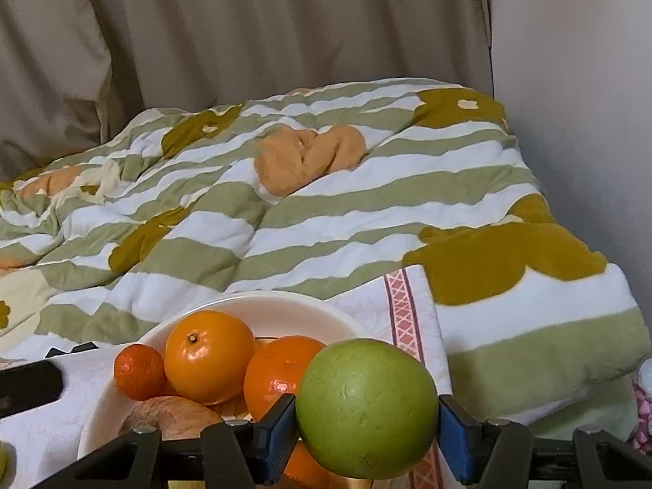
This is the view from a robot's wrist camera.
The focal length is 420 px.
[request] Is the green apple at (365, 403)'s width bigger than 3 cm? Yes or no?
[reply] Yes
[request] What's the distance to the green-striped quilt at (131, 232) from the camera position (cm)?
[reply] 71.1 cm
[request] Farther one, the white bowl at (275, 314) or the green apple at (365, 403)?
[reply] The white bowl
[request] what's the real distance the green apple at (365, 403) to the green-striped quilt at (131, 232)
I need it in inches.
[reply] 30.0 in
